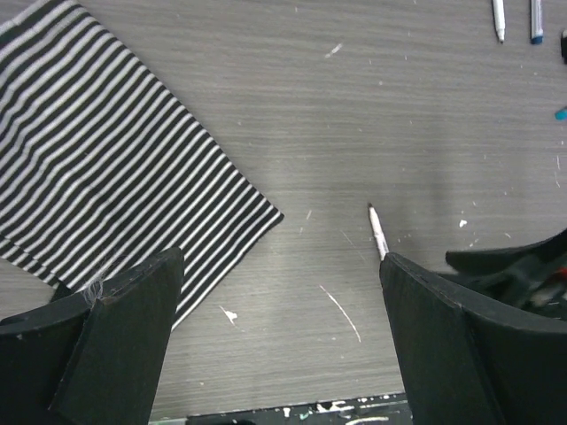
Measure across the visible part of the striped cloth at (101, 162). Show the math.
Real size ≈ 20.4 cm
Edges: (6, 258), (171, 93)
Size in the image = √((171 − 6)² + (258 − 93)²) = 233 px
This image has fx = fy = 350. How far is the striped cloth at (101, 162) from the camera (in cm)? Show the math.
Depth = focal length × real size ÷ size in the image = 350 × 20.4 ÷ 233 = 30.6 cm
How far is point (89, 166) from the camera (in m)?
0.306
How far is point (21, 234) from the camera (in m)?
0.299
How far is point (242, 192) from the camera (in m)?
0.331
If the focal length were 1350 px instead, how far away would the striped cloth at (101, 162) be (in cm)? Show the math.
Depth = focal length × real size ÷ size in the image = 1350 × 20.4 ÷ 233 = 118.2 cm
